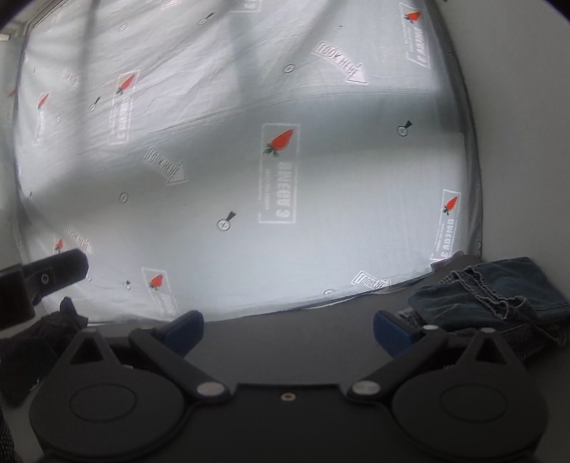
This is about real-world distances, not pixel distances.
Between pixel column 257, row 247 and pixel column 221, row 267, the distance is 10.5 cm.
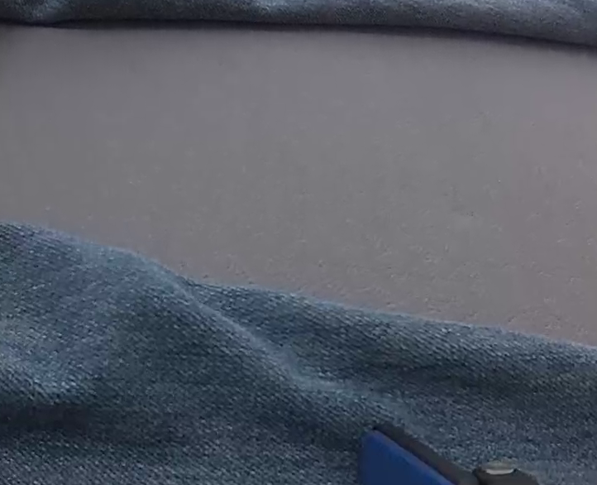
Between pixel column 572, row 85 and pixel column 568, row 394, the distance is 17.7 cm.
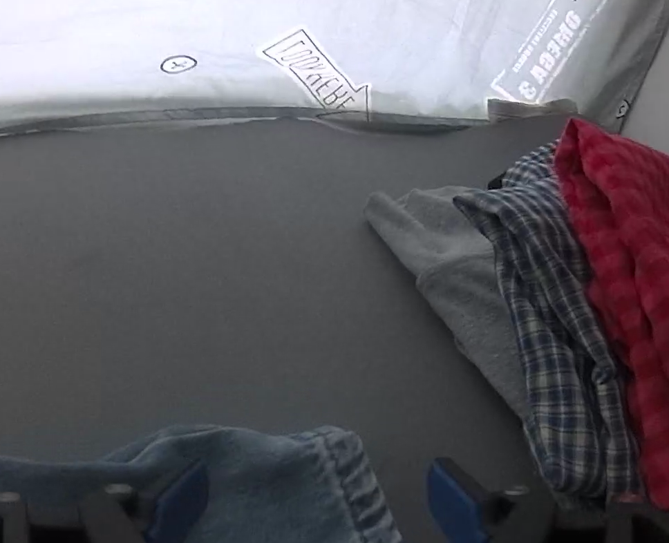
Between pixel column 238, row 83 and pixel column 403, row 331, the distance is 24.7 cm.
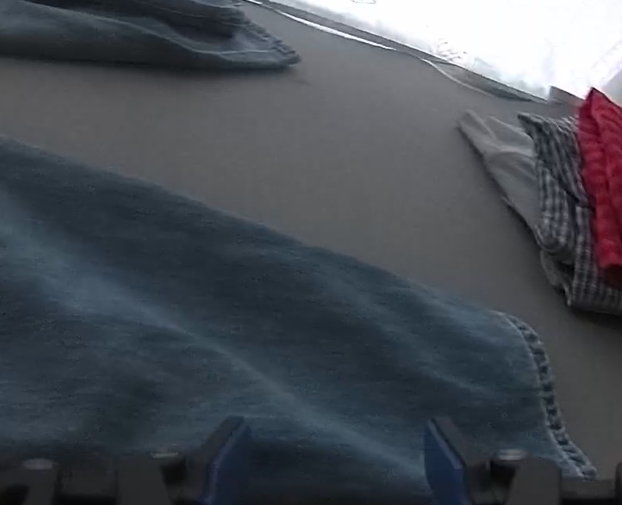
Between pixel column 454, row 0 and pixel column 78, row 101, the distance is 46.4 cm.
